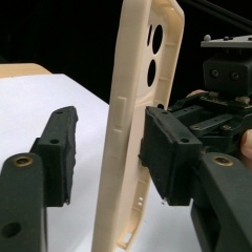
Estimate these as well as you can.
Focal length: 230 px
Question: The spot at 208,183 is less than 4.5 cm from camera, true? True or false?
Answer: False.

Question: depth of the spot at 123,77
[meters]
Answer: About 0.084 m.

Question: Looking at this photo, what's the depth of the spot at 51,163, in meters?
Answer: About 0.078 m.

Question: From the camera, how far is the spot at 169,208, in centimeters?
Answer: About 38.8 cm.

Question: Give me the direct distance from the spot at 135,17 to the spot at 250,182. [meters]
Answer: About 0.061 m.

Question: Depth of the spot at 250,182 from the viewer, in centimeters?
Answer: About 6.5 cm.

